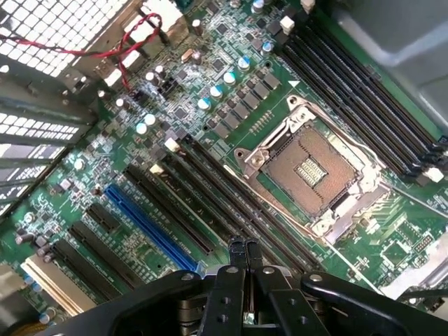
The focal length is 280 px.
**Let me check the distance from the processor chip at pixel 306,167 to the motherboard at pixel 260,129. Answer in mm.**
45 mm

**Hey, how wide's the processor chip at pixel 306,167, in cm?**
5.8 cm

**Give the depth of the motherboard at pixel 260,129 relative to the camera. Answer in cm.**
20.7 cm

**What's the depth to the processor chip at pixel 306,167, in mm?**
207 mm

